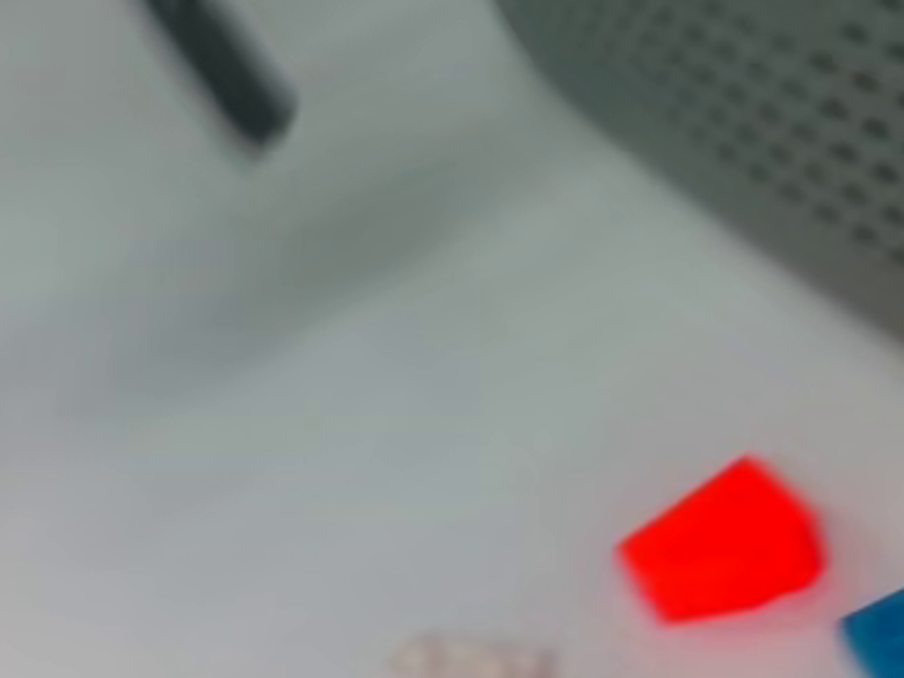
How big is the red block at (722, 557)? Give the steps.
Physical span ≈ 3.4 cm
Opposite edges: (651, 608), (802, 502)
Span in the image = √((802 − 651)² + (608 − 502)²) = 184 px
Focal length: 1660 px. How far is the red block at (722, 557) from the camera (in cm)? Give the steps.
Depth = focal length × physical span ÷ span in the image = 1660 × 3.4 ÷ 184 = 30.7 cm
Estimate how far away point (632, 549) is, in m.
0.308
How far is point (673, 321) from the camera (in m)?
0.367
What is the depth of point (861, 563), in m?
0.304
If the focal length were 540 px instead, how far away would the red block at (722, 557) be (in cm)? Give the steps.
Depth = focal length × physical span ÷ span in the image = 540 × 3.4 ÷ 184 = 10.0 cm
